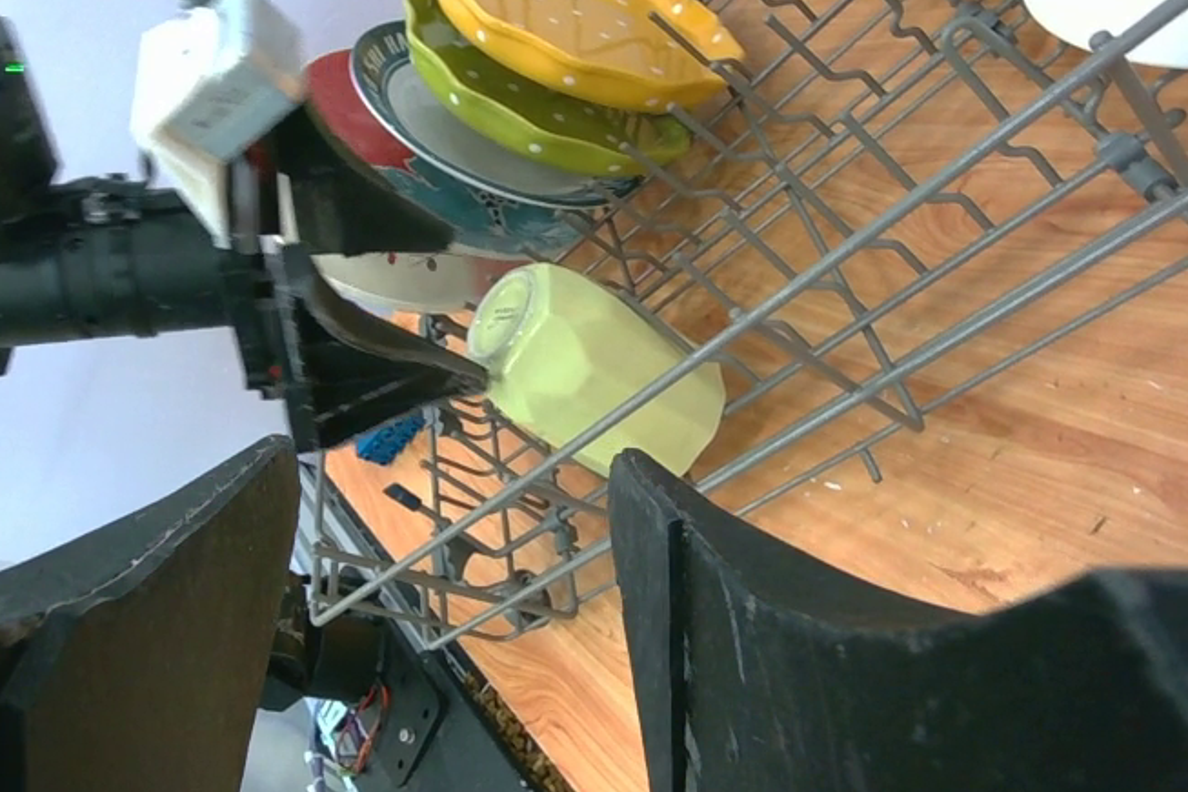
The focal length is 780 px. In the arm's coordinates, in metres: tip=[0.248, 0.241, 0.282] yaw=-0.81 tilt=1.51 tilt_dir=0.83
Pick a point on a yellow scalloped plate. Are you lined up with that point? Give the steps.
Yellow scalloped plate: pixel (544, 2)
Going straight down, the gripper lands at: (1007, 674)
Gap right in the picture ≈ -0.066 m
Gap up in the picture ≈ 0.365 m
Picture right, in the arm's axes = (cos(yaw), sin(yaw)) = (cos(-0.81), sin(-0.81)) = (0.689, -0.724)
Picture up, in the arm's axes = (-sin(yaw), cos(yaw)) = (0.724, 0.689)
Move = gap right × picture right + gap up × picture up = -0.066 × (0.689, -0.724) + 0.365 × (0.724, 0.689) = (0.219, 0.299) m
Goal = tip + move = (0.248, 0.241) + (0.219, 0.299) = (0.467, 0.540) m
Length of the move = √(0.219² + 0.299²) = 0.371 m
Lined up (within 0.02 m)? 0.371 ≥ 0.02, so no
